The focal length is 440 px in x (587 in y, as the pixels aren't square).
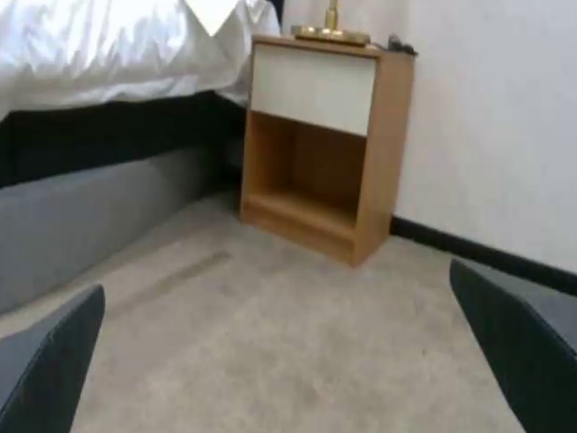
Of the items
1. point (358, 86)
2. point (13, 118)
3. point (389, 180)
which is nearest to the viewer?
point (13, 118)

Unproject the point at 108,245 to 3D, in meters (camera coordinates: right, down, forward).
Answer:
(-0.451, 0.054, 1.041)

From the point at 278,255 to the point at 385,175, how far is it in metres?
0.38

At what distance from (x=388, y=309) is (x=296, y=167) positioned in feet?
2.15

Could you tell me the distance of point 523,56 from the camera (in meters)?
1.25

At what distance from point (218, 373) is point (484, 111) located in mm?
984

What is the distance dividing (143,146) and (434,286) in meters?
0.82

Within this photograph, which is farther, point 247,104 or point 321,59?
point 247,104

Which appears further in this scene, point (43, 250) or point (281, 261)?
point (281, 261)

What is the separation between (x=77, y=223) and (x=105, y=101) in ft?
0.69

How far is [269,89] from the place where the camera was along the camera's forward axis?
1.26 metres

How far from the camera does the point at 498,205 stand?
4.366 feet

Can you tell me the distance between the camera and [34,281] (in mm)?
844

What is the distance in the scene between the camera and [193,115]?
1243 mm

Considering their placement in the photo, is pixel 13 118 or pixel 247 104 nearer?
pixel 13 118

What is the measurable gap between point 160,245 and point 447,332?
736 mm

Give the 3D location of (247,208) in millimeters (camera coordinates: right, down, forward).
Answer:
(-135, -18, 1392)

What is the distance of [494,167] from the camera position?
132.4 cm

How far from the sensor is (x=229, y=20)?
1086mm

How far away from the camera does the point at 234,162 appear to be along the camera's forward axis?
172.9 cm

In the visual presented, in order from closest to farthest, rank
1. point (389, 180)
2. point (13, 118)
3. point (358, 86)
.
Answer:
point (13, 118) → point (358, 86) → point (389, 180)

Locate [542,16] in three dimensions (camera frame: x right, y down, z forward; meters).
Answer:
(0.661, -0.394, 1.222)

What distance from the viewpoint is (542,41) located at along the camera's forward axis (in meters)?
1.23
